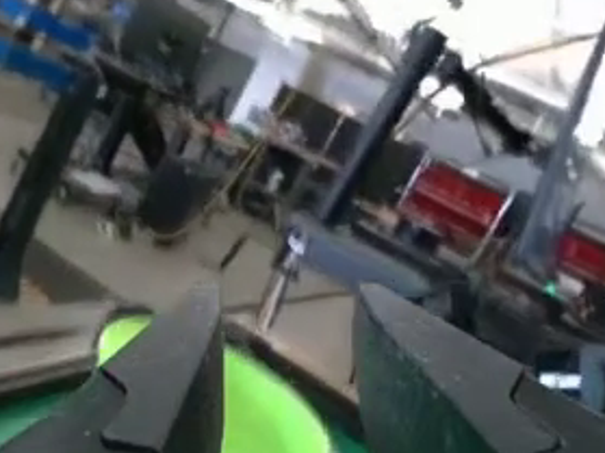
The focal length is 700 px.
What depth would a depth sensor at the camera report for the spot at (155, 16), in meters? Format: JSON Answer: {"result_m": 4.43}
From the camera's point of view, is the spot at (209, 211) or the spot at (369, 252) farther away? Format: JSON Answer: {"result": "spot at (209, 211)"}
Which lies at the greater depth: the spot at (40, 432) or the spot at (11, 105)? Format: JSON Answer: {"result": "spot at (11, 105)"}
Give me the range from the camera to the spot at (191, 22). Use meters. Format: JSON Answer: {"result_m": 4.59}
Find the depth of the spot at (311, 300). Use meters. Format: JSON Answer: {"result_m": 4.61}
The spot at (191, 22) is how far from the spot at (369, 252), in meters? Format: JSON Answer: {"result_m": 3.74}
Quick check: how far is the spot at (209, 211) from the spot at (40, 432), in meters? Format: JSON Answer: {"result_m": 5.27}
